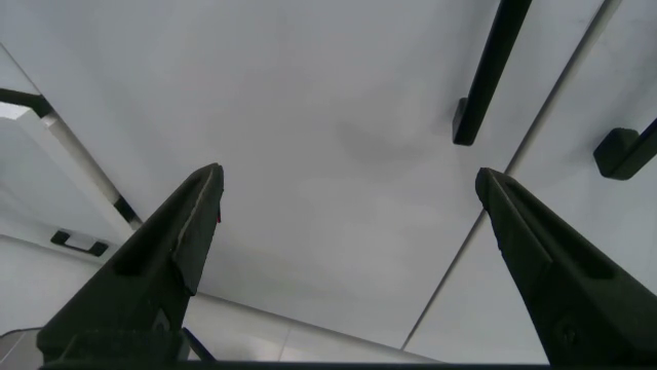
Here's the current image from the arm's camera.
Of the spot at [613, 245] and the spot at [351, 300], the lower depth value goes to the spot at [613, 245].
The distance from the camera to the spot at [337, 293] comes out to 47.0 cm.
The spot at [266, 149] appears at a camera distance of 28.2 cm.
Seen from the camera, the spot at [588, 250] lies at a depth of 8.3 cm.
Seen from the camera, the spot at [124, 60] lies at a depth of 24.8 cm.
The Euclidean distance from the spot at [476, 83] to the spot at [351, 300] measures 37.1 cm.
